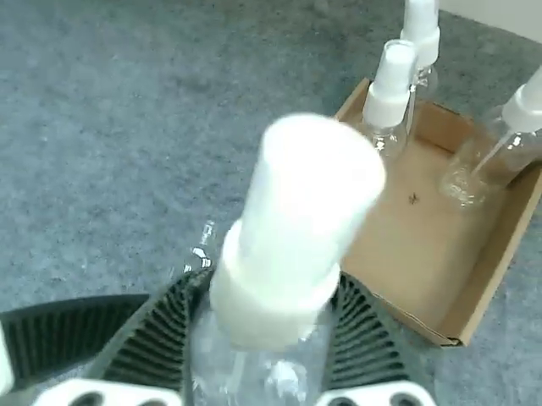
Camera-to-surface at (185, 322) range?
a. 4.5 cm
b. 9.1 cm
c. 2.2 cm
d. 18.5 cm
Answer: b.
what is distance of the surface at (8, 176) to the camera
a. 126.6 cm
b. 34.4 cm
c. 82.0 cm
d. 53.1 cm
Answer: b.
Find out if the surface at (131, 238) is farther than 70 cm from the camera
a. No
b. Yes
Answer: a.
